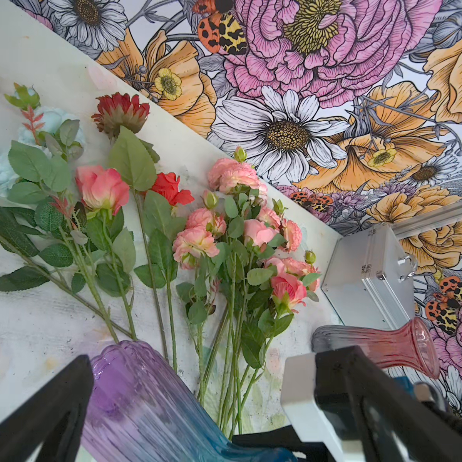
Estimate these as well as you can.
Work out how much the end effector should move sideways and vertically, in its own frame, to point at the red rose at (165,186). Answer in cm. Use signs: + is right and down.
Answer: -9.4, 5.3
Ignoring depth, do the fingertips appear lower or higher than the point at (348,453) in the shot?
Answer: higher
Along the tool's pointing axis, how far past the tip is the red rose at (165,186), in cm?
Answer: 34.3
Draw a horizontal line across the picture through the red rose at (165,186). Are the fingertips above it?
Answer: no
